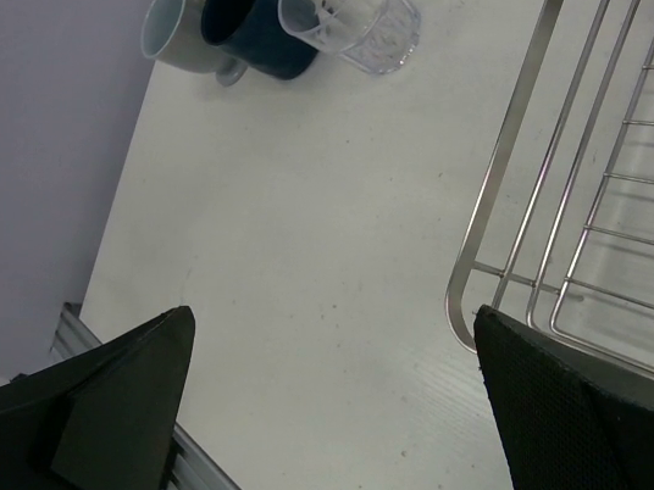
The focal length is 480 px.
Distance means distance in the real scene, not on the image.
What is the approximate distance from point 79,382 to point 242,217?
1.371 ft

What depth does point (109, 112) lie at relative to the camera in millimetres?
726

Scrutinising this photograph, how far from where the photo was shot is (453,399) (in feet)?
1.013

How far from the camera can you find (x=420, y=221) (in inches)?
13.83

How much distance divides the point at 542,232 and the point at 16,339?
748 millimetres

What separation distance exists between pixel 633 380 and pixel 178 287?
523 millimetres

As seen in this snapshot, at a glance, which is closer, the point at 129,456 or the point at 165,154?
the point at 129,456

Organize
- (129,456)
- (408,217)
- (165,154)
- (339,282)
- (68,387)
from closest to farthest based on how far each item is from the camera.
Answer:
(68,387)
(129,456)
(408,217)
(339,282)
(165,154)

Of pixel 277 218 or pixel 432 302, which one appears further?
pixel 277 218

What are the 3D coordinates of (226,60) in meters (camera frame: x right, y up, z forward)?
(-0.111, 0.204, 0.532)

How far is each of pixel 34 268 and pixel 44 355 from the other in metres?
0.146

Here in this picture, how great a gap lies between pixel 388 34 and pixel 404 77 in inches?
1.49

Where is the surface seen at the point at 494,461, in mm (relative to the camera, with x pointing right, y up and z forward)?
(101, -130, 284)

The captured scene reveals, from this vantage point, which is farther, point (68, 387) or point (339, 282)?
point (339, 282)

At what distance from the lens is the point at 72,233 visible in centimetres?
73.3

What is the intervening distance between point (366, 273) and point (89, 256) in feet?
1.831

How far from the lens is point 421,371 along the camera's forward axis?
0.328 metres

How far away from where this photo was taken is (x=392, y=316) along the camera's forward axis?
1.155 feet

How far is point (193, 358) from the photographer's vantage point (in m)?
0.510

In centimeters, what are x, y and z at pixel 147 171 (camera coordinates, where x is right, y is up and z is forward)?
(-24.8, 10.2, 66.5)

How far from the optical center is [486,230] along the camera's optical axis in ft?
1.031

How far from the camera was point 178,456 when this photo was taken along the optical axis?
1.610ft

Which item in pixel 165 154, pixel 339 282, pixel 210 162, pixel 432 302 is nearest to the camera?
pixel 432 302
